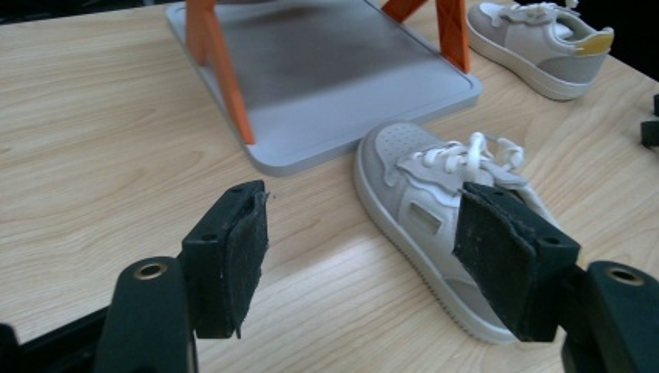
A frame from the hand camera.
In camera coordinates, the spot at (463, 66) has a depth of 13 inches.
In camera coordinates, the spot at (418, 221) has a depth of 8 inches.
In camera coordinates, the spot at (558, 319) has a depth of 3 inches.
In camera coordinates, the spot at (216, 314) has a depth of 3 inches.
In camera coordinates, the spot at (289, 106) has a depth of 11 inches.
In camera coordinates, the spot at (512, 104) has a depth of 13 inches.
